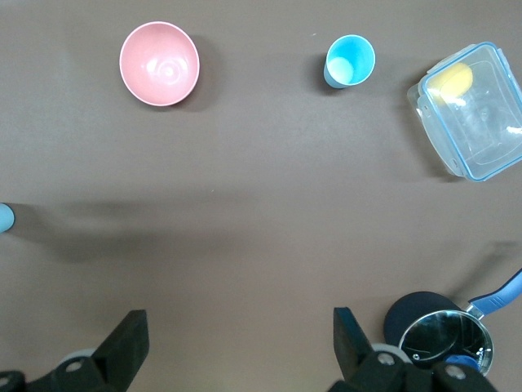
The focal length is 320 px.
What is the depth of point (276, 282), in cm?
63.6
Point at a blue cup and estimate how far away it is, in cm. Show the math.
Position in the image: (351, 57)
Endpoints: (349, 35), (349, 85)
Apparent span = 85 - 35 = 50 px
Physical span ≈ 8.9 cm
Distance from the camera = focal length · physical span / apparent span = 320 · 8.9 / 50 = 57.0 cm
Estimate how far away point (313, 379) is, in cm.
67.0
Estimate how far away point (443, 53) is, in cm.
56.3
